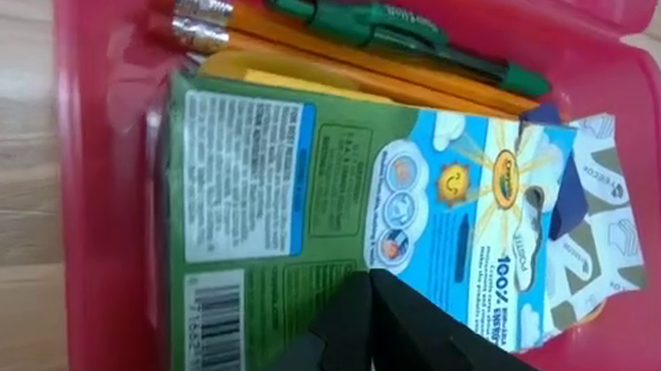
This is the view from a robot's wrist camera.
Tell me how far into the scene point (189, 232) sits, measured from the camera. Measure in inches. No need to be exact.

I'd say 4 inches.

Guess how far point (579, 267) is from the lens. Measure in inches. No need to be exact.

Close to 7 inches.

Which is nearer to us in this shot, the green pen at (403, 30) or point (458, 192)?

Point (458, 192) is closer to the camera.

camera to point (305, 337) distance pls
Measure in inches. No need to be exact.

I'd say 3 inches.

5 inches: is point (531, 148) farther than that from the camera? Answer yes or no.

Yes.

